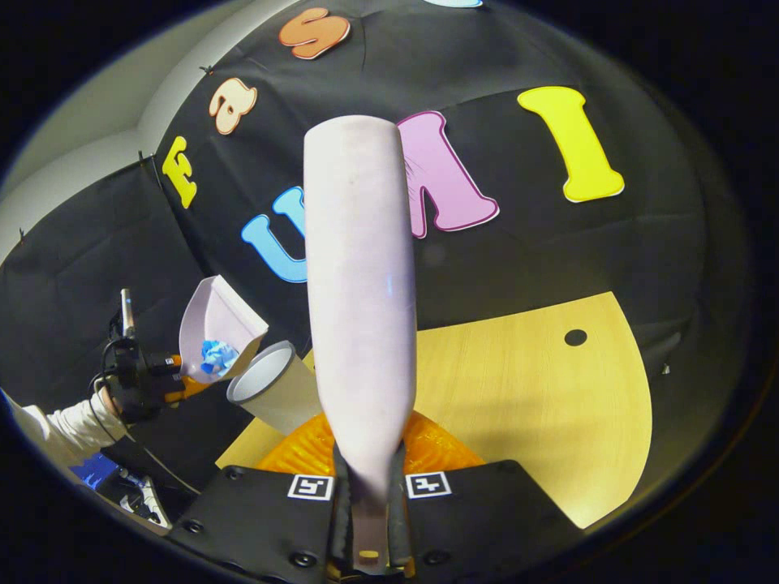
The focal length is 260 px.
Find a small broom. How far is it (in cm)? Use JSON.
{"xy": [359, 293], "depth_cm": 8.1}
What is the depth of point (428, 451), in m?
0.08
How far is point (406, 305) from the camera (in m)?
0.09
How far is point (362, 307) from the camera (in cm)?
8.1
